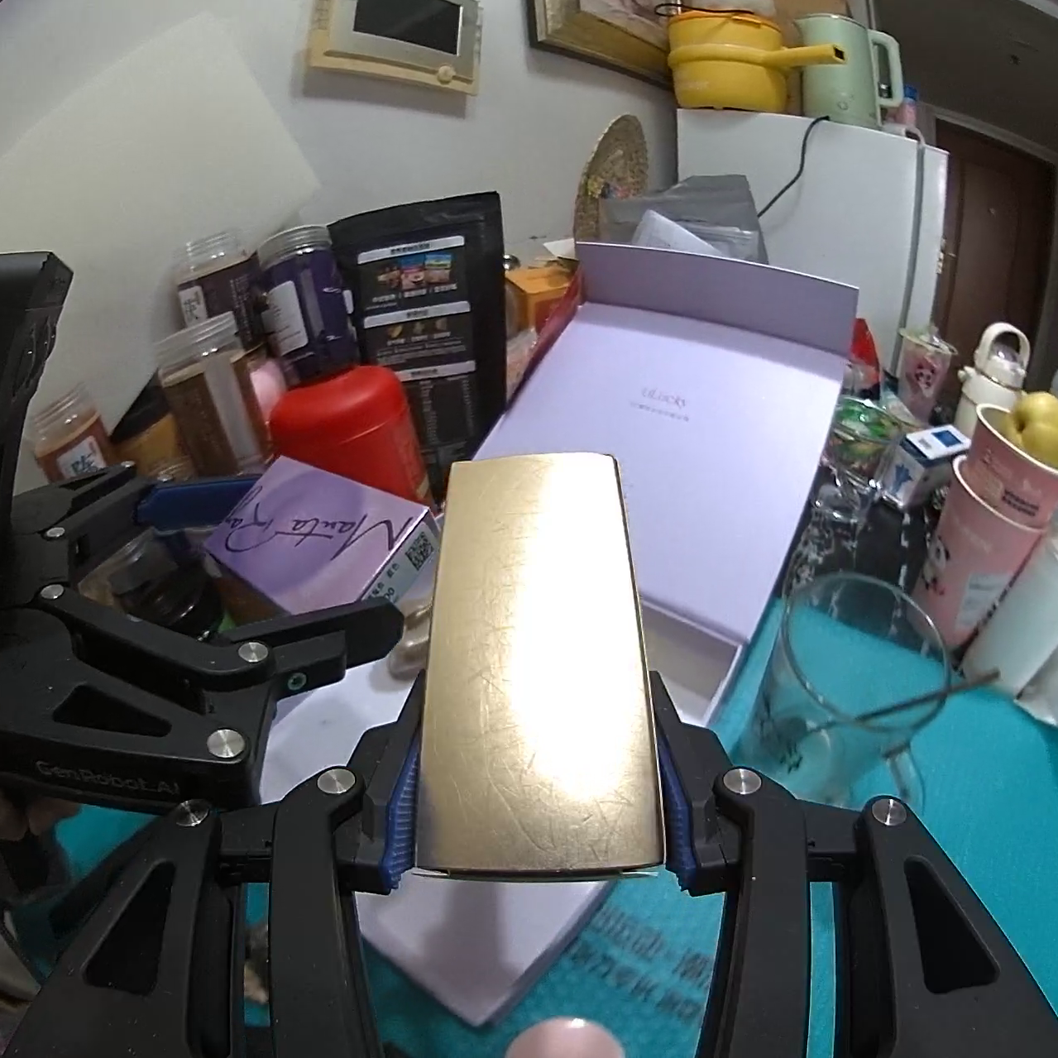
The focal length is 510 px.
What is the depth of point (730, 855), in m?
0.06
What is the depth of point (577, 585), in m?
0.11
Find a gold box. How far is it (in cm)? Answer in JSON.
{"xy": [538, 779], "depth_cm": 8.8}
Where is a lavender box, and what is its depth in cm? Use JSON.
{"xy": [318, 540], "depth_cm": 15.0}
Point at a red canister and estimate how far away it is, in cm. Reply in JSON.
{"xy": [345, 424], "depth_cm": 29.9}
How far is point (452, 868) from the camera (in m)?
0.08
